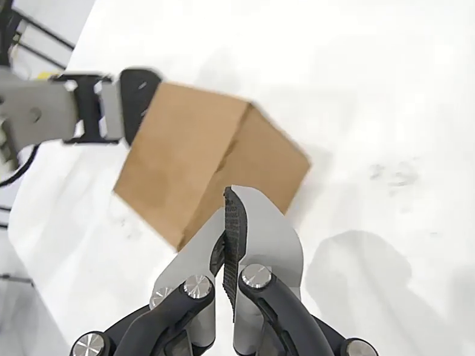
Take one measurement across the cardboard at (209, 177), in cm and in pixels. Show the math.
Physical size ~ 8.4 cm
Edges: (176, 248), (246, 100)
Apparent size = sqrt((246 - 176)**2 + (248 - 100)**2) = 164 px
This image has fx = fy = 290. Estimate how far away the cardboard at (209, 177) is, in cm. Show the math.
Depth = focal length * physical size / apparent size = 290 * 8.4 / 164 = 14.9 cm
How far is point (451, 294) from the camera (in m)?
0.133
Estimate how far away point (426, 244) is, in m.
0.144
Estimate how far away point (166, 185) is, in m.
0.165
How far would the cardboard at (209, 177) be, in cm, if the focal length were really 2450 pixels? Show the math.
Depth = focal length * physical size / apparent size = 2450 * 8.4 / 164 = 125.5 cm
